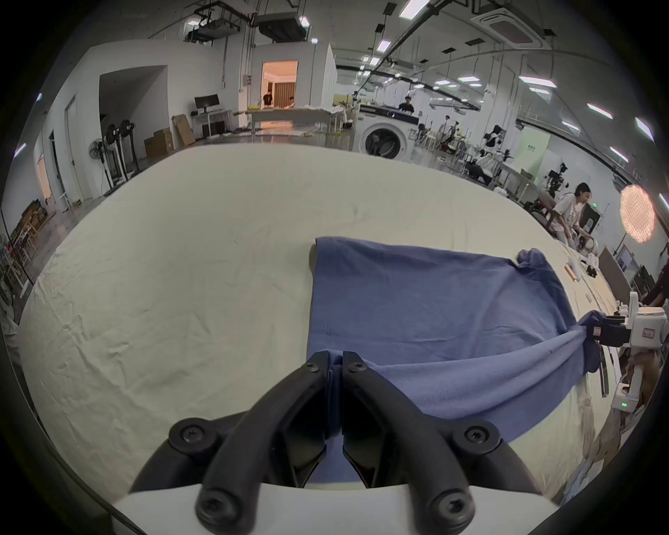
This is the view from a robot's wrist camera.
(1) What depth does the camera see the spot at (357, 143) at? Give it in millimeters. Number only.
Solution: 1636
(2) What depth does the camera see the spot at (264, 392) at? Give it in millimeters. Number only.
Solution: 140
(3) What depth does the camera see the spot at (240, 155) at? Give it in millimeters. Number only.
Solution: 588
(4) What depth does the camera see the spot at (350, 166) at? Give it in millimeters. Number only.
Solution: 575
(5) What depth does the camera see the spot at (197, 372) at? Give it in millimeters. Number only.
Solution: 137
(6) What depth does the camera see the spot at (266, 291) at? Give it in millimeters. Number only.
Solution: 213
